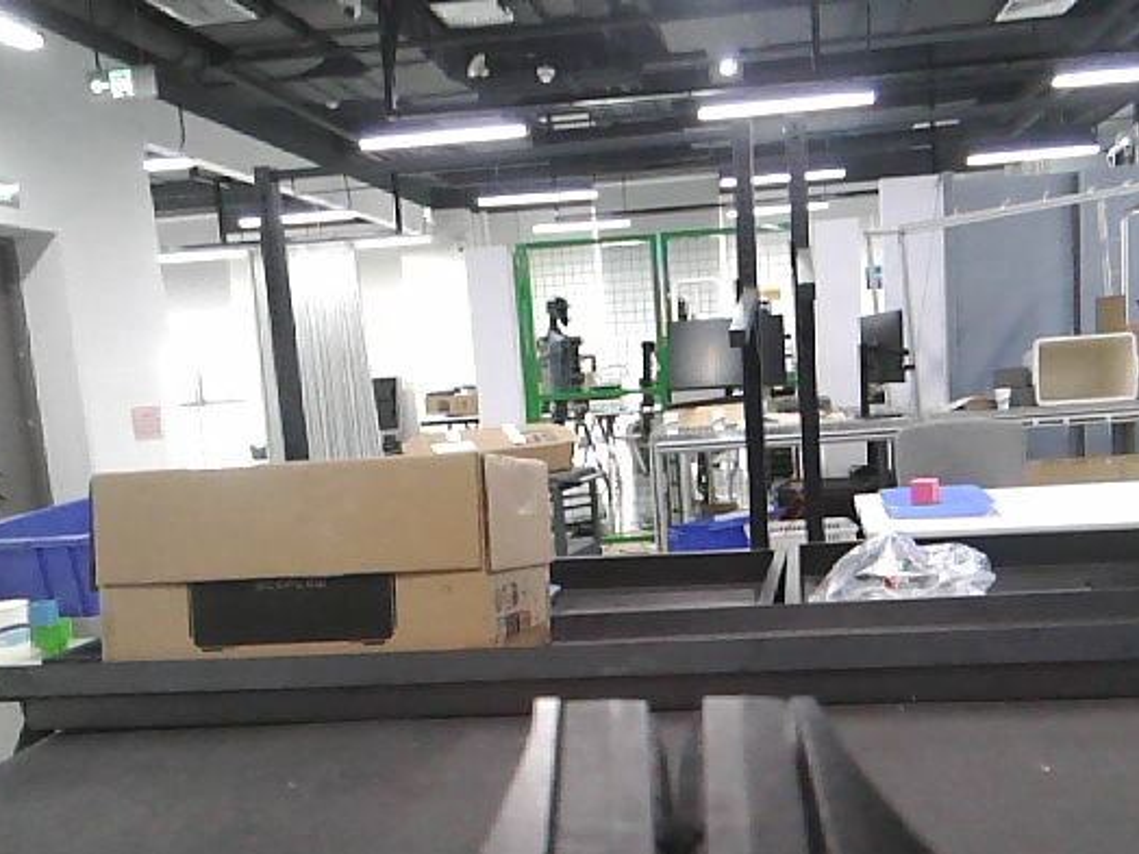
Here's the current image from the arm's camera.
**Question:** Longest side of the cardboard box at x=401, y=553 — how long in meters? Round it. Digits only.
**Answer:** 0.5

**Question:** Which is the closer of the two, the blue bin at x=33, y=555 or the cardboard box at x=401, y=553?
**Answer:** cardboard box

**Question:** Find the distance between the cardboard box at x=401, y=553 and the blue bin at x=33, y=555. Answer in meters. Round it. Digits only.
**Answer:** 1.0

